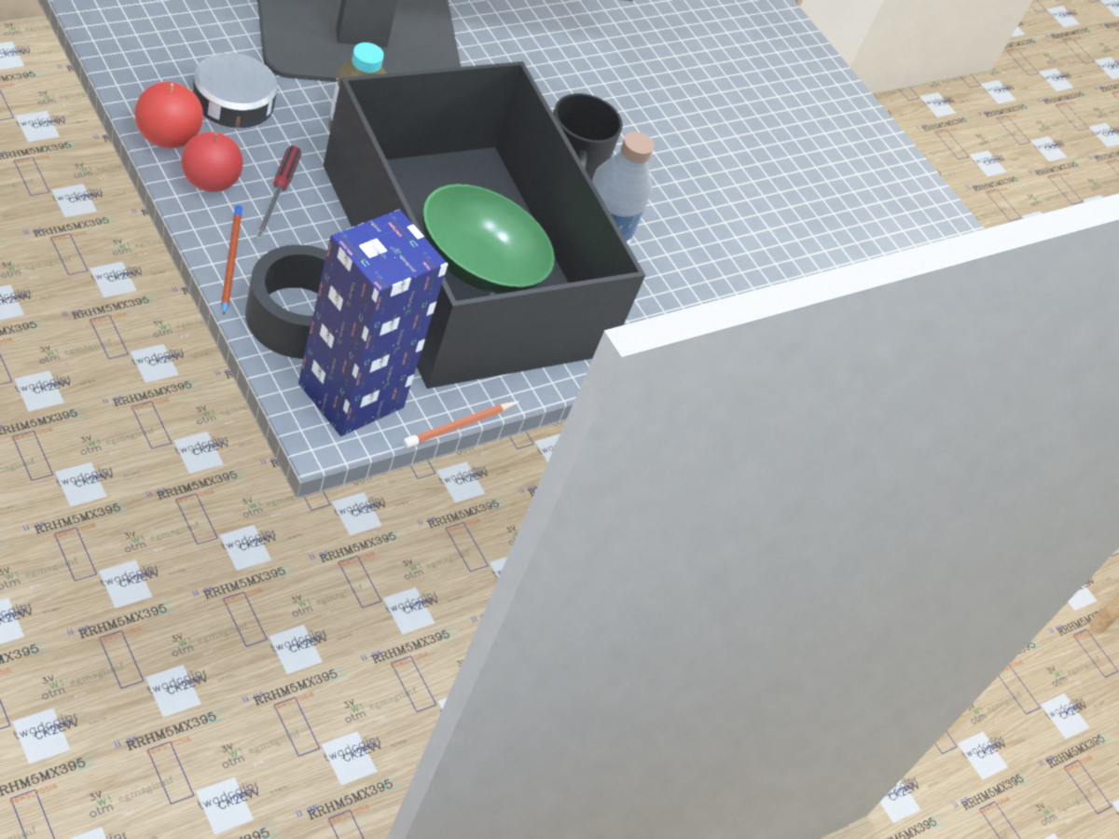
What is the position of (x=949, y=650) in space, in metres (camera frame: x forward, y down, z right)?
(1.881, 0.262, 0.443)

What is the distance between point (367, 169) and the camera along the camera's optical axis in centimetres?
160.2

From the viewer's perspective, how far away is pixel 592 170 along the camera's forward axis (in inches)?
68.40

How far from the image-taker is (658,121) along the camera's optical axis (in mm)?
1897

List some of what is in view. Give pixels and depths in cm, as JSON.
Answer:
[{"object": "bowl", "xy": [487, 239], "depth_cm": 169.2}, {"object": "pencil", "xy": [456, 424], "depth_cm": 153.9}]

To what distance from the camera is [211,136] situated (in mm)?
1620

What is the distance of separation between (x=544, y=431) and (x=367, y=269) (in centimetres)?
137.8

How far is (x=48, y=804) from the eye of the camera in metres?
2.136

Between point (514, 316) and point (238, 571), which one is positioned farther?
point (238, 571)

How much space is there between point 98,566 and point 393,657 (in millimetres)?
440

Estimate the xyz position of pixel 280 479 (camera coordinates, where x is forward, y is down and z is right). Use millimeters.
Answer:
(2537, 92, -427)

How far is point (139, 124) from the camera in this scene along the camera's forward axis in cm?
163.8

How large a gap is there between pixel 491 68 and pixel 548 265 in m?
0.215

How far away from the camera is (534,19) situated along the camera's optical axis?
76.88 inches

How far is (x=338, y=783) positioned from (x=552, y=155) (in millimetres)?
1003

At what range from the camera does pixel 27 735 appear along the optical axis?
2.186 metres

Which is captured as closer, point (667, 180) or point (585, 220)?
point (585, 220)
